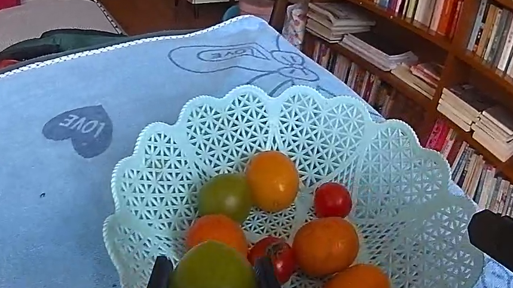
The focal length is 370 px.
1. To bring the basket located at 411,224 to the orange fruit located at 324,243, is the motion to the right or to the left in the image?
left
2. In the wrist camera's frame, what's the left/right, up/down and forward/back translation from the orange tomato located at 271,173 to the basket located at 411,224? In cm, please.
9.4 centimetres to the right, then 3.4 centimetres down, then 1.9 centimetres back
3. Is the orange tomato located at 271,173 wider than a width of 8.2 centimetres? Reply YES or NO.
NO
4. I need the image direction: is the orange tomato located at 271,173 up or down from the orange fruit located at 324,243 in this shot?
up
